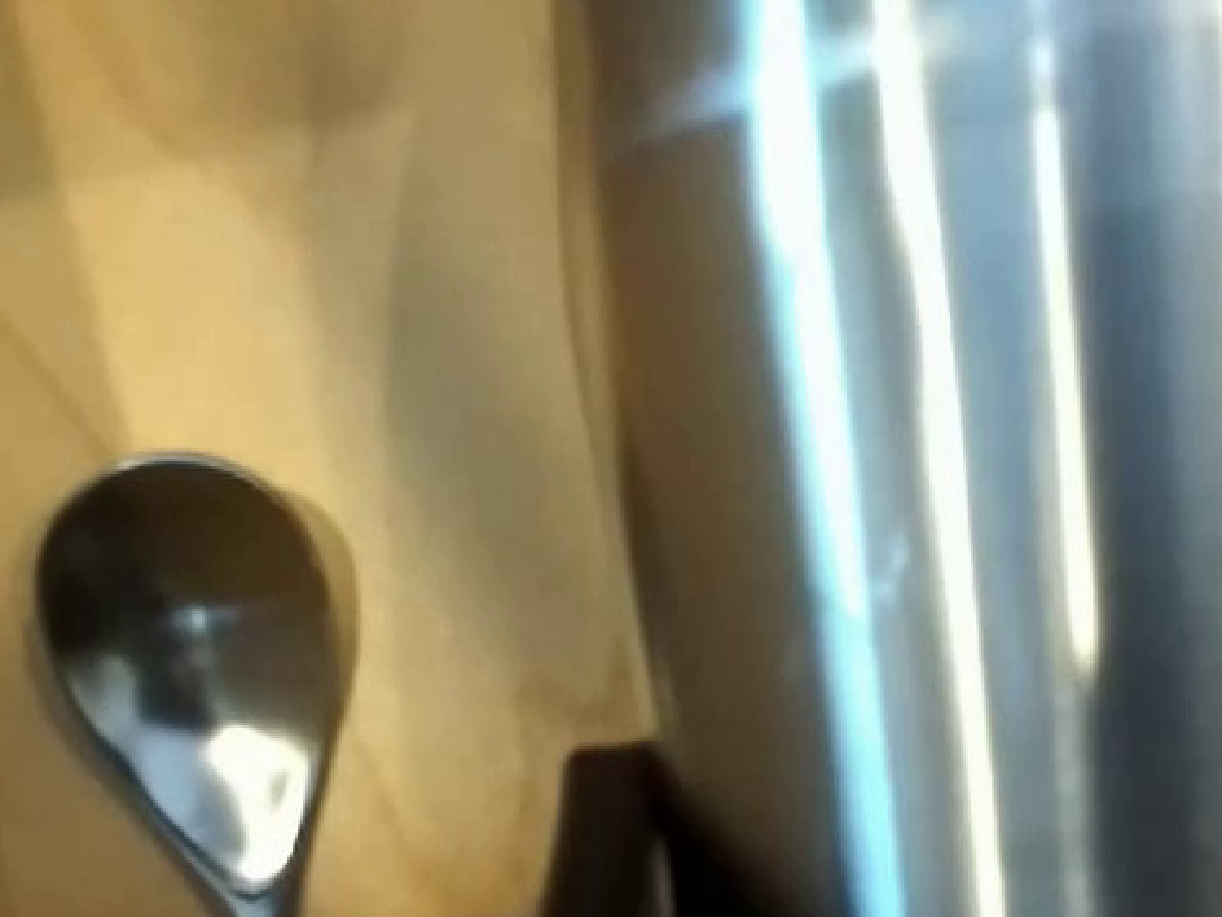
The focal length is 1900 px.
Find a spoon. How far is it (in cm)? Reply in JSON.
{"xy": [192, 641], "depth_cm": 17.6}
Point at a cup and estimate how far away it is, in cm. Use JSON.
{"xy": [1114, 350], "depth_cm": 12.6}
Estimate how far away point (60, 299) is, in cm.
19.2
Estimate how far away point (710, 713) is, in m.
0.14
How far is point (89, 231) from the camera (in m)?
0.19
